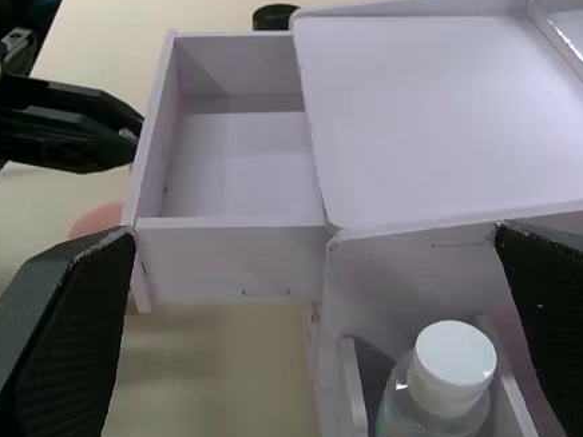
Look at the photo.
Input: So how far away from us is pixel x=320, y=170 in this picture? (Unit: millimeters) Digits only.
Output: 212
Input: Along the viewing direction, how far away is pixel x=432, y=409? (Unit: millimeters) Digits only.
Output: 180
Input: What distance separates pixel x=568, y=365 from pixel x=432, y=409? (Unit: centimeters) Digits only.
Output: 10.7
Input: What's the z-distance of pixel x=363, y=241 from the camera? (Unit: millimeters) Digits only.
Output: 199
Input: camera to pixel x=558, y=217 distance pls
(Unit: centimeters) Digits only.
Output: 19.8
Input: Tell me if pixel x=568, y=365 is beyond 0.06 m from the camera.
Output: yes
